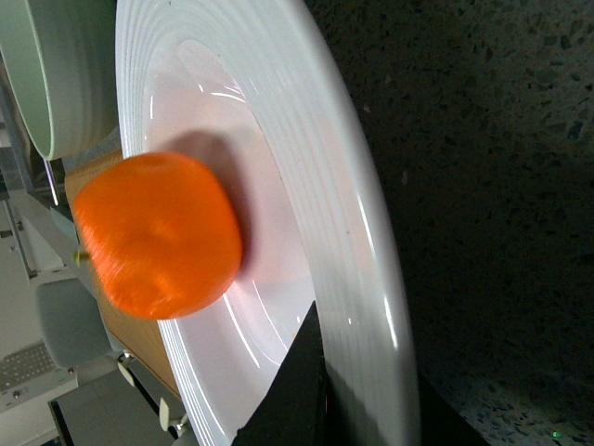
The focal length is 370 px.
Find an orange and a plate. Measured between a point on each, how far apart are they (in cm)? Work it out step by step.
Orange: pixel (157, 234), depth ≈ 13.0 cm
Plate: pixel (316, 177), depth ≈ 6.3 cm
Gap across the image ≈ 5.4 cm
Depth gap = 13.0 - 6.3 = 6.7 cm
Distance = √(gap across the image² + depth gap²) = √(5.4² + 6.7²) = 8.6 cm
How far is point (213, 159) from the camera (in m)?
0.157
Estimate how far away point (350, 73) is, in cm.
11.3
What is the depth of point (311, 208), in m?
0.067
